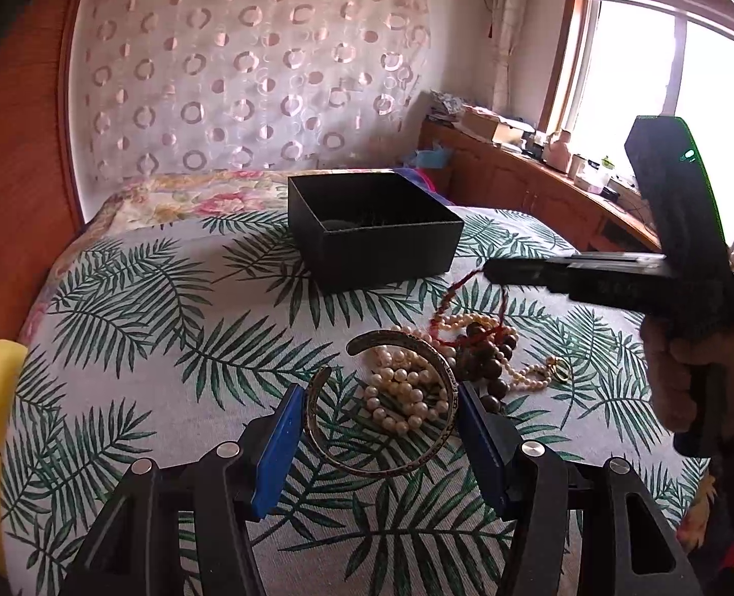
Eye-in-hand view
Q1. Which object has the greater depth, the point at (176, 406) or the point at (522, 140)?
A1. The point at (522, 140)

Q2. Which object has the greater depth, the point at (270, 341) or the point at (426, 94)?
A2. The point at (426, 94)

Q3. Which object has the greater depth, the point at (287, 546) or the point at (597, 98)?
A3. The point at (597, 98)

